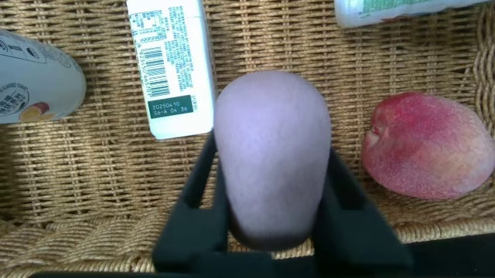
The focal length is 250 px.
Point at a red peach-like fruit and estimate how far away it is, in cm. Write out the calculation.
Location: (427, 147)
Edges: (416, 197), (444, 98)
Apparent span = √((444 - 416)² + (197 - 98)²) = 103 px
Physical span ≈ 6.3 cm
Distance from the camera = focal length × physical span / apparent span = 250 × 6.3 / 103 = 15.3 cm
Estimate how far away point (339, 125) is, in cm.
20.1
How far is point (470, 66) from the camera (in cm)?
19.9
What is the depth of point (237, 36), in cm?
18.5
